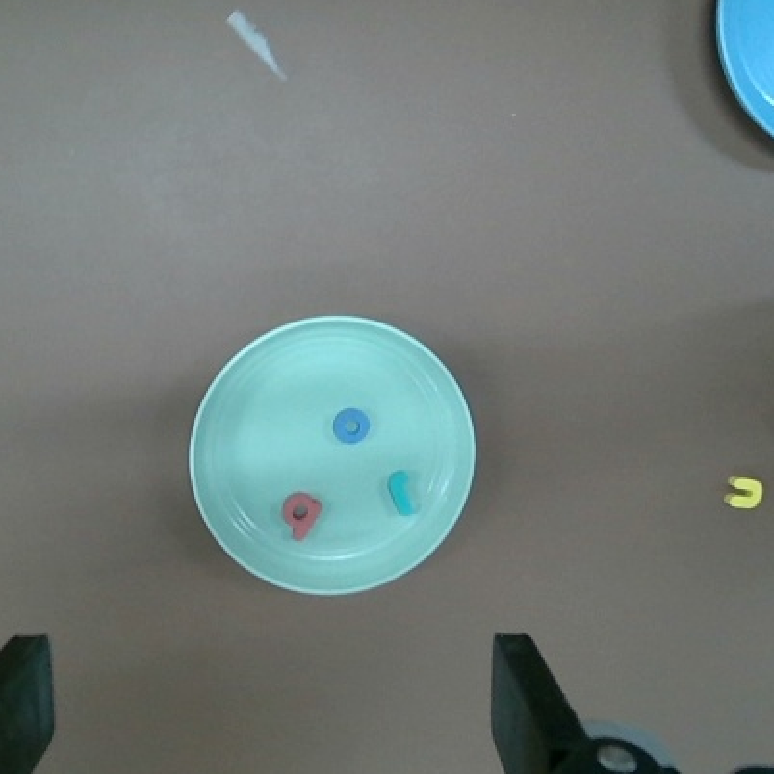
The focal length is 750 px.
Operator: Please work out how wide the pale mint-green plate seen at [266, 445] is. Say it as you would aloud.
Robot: Twenty centimetres
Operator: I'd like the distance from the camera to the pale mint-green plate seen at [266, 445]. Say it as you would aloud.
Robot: Fifty-three centimetres
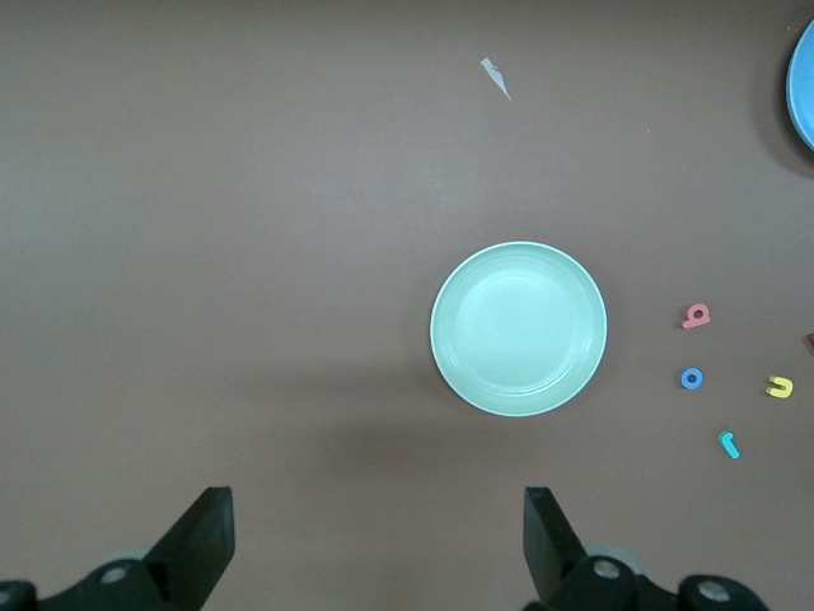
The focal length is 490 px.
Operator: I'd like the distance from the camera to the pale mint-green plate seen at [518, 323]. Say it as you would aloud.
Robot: Fifty-seven centimetres
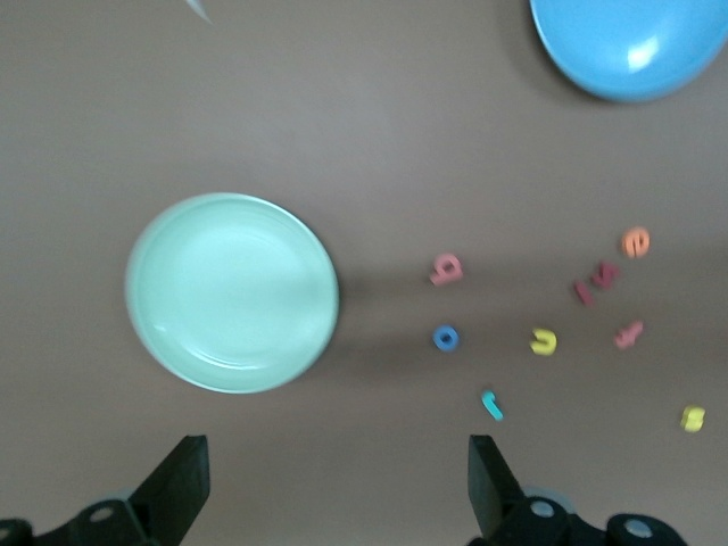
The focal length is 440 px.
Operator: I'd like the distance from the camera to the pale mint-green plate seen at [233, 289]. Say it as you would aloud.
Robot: Forty-five centimetres
